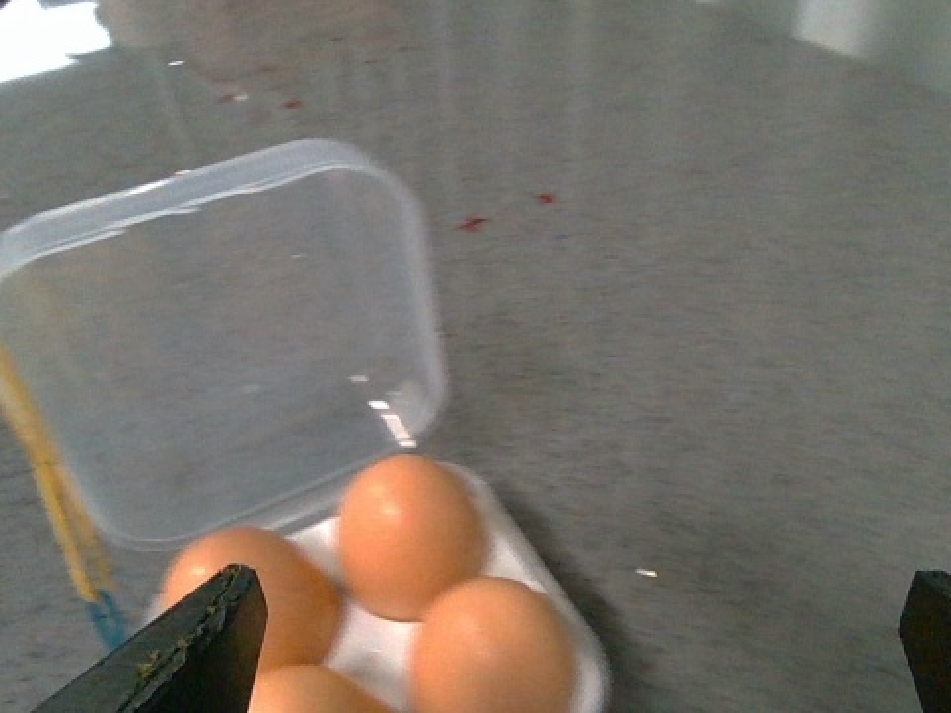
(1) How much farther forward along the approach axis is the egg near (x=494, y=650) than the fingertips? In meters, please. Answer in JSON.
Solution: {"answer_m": 0.051}
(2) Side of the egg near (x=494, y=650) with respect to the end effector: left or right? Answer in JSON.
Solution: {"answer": "left"}
